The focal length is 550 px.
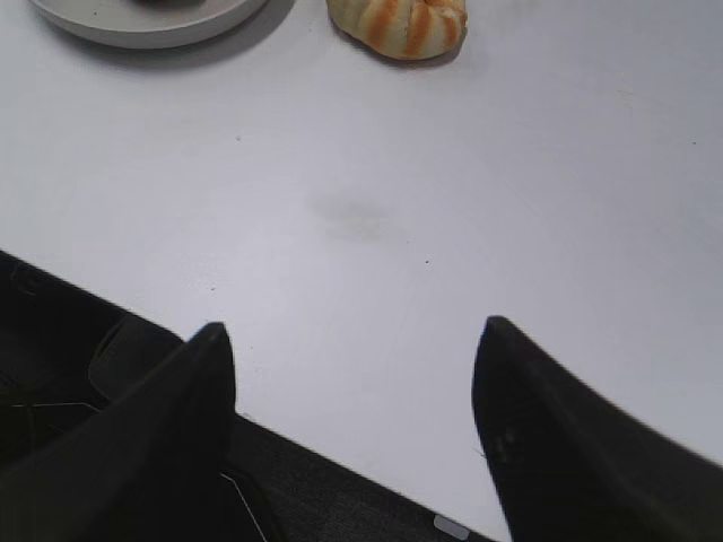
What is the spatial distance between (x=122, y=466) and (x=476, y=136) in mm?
323

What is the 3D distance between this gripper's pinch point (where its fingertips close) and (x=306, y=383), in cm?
17.5

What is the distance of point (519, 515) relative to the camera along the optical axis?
9.8 centimetres

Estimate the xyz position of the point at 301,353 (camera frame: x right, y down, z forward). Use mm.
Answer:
(-33, 55, 294)

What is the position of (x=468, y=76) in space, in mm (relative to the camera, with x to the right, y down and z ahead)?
(71, -119, 379)

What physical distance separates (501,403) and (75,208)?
0.973 feet

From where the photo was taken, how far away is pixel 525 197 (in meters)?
0.34

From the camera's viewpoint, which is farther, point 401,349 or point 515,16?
point 515,16

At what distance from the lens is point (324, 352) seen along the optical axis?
0.29 m

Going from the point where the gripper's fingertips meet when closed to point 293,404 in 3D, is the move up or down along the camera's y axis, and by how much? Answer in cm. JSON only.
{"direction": "down", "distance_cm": 5.3}

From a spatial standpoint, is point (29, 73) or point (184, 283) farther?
point (29, 73)

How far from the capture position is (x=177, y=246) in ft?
1.03

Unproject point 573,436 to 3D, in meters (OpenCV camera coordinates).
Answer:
(0.029, 0.025, 0.076)

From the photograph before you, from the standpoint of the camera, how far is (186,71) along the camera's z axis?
37.0cm

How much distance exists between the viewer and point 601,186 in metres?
0.35

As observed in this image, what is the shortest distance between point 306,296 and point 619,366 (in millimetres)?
173

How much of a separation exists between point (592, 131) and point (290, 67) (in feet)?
0.67

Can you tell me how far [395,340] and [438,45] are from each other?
197 mm

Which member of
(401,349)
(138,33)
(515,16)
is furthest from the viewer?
(515,16)

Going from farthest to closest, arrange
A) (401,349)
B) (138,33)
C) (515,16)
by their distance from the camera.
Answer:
(515,16) > (138,33) > (401,349)

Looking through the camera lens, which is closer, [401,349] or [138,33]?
[401,349]

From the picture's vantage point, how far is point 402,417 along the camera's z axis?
11.13 inches

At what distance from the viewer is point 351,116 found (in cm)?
36.0

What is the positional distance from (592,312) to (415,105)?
0.17 m

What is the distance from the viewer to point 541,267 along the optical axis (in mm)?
322

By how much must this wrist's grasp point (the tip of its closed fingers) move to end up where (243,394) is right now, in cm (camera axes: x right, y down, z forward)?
(-6.0, 4.8, 16.3)

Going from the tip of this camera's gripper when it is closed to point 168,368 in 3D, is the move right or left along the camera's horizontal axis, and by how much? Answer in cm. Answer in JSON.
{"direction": "left", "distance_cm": 3.3}
